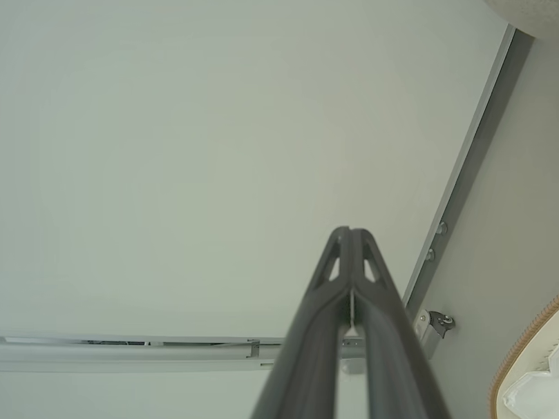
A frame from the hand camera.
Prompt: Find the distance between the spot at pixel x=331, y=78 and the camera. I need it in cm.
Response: 62.7

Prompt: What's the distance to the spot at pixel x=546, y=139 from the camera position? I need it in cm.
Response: 53.9

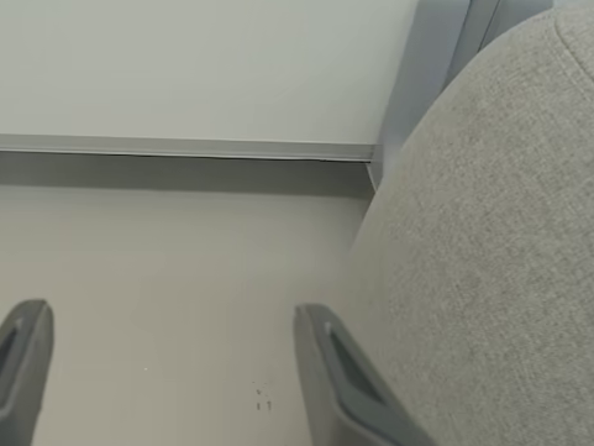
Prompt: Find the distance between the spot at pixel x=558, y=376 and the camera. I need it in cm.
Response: 19.0

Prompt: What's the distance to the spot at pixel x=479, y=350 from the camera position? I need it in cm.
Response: 22.0

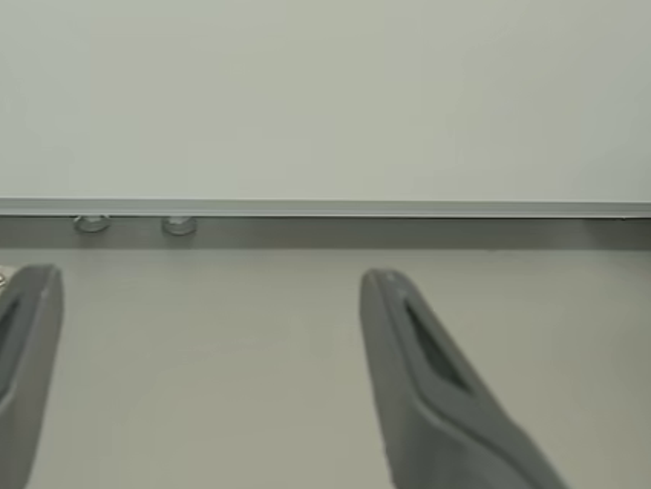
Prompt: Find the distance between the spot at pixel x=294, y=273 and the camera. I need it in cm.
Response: 79.0

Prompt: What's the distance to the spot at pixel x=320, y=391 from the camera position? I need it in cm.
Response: 67.1

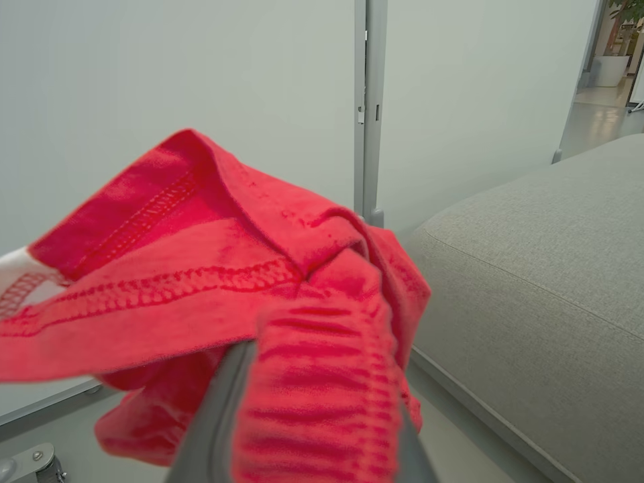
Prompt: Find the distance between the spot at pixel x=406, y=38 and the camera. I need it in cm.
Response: 70.2

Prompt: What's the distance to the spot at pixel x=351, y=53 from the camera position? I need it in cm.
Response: 64.7

